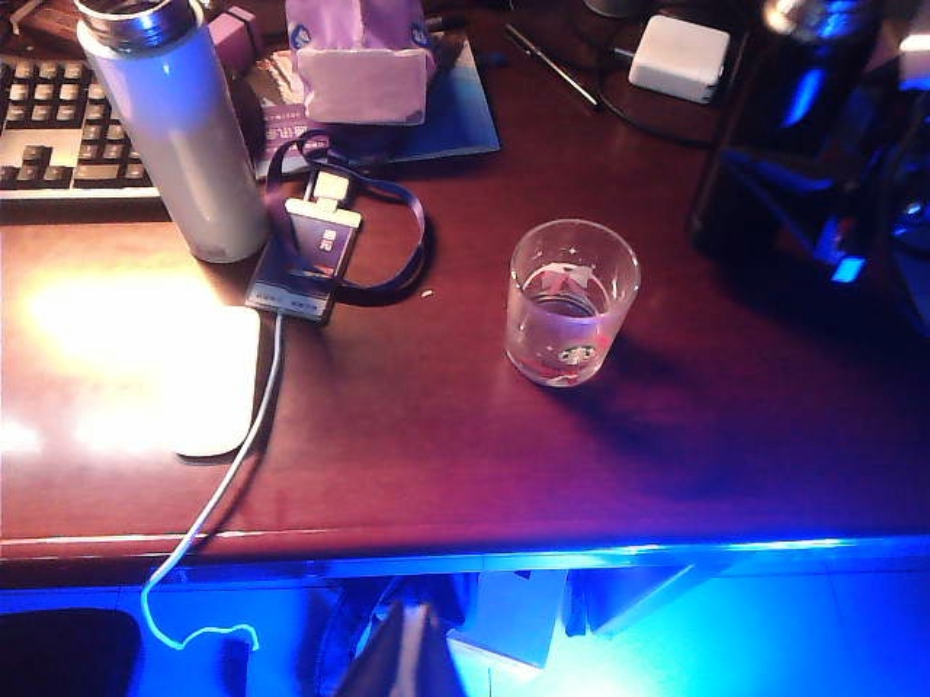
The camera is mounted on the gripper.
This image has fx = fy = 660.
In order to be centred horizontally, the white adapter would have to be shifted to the left.
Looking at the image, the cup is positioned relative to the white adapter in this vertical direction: down.
